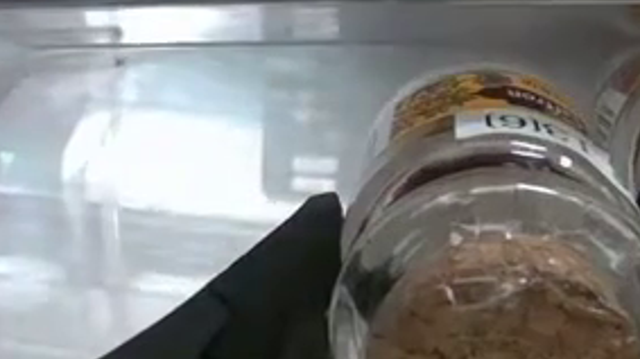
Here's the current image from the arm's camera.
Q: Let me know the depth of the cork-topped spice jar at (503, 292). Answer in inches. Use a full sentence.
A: Seen from the camera, the cork-topped spice jar at (503, 292) lies at a depth of 2.8 inches.
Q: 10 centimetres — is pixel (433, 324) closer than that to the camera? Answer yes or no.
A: Yes
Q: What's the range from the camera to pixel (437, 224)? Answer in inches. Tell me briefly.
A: In camera coordinates, pixel (437, 224) has a depth of 3.0 inches.
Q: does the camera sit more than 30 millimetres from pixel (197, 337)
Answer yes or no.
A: Yes
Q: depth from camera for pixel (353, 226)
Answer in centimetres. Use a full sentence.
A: Relative to the camera, pixel (353, 226) sits at a depth of 8.8 centimetres.
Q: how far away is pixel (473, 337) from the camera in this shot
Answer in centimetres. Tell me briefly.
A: The range from the camera to pixel (473, 337) is 7.2 centimetres.
